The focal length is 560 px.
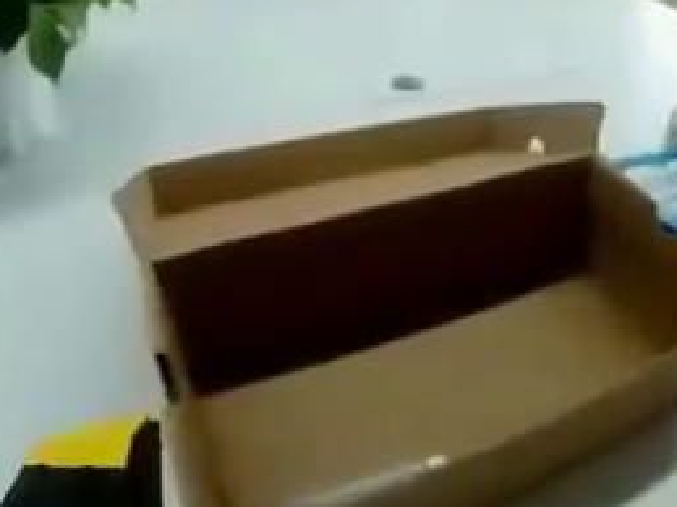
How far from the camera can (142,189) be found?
1.222 feet

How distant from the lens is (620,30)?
2.542ft

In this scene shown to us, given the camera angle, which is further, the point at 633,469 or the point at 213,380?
the point at 213,380

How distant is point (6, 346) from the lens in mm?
347

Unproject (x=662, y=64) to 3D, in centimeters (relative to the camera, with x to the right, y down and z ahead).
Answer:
(46.6, -27.2, 66.8)

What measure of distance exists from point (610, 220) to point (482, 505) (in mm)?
206

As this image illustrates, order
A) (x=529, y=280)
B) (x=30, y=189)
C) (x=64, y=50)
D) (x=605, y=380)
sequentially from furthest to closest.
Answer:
(x=30, y=189)
(x=64, y=50)
(x=529, y=280)
(x=605, y=380)

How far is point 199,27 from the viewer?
0.80 meters

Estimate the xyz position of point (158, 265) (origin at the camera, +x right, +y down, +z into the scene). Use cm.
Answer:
(-9.5, 0.8, 28.0)

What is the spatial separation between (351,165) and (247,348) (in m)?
0.19

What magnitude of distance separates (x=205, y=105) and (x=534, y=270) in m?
0.41

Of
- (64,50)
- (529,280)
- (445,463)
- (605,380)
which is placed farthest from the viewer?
(64,50)

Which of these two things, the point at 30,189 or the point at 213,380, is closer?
the point at 213,380

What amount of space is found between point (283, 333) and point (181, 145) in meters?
0.28

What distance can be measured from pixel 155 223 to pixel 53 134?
0.946ft

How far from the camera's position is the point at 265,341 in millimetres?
328

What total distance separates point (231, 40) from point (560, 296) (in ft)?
1.96

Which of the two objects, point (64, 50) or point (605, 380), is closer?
point (605, 380)

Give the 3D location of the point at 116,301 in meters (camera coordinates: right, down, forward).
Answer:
(-0.163, 0.038, 0.380)

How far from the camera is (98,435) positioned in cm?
10.3

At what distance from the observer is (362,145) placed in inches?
17.89

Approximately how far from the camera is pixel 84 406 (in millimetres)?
314

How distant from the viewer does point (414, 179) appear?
45.2 centimetres
